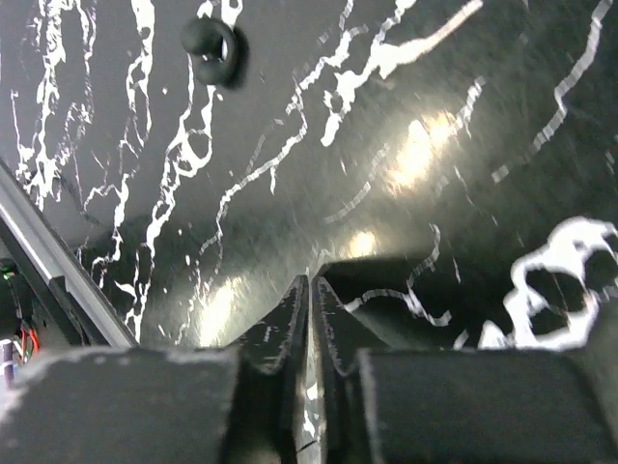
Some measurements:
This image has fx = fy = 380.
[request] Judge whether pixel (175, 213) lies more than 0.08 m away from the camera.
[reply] Yes.
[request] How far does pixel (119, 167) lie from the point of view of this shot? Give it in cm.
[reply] About 22.0 cm.
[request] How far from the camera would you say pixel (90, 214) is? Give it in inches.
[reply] About 9.7 in.
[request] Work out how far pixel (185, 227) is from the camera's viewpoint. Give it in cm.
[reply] About 19.5 cm.
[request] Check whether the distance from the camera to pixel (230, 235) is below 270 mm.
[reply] Yes.
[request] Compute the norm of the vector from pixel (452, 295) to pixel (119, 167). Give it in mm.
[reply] About 195 mm.
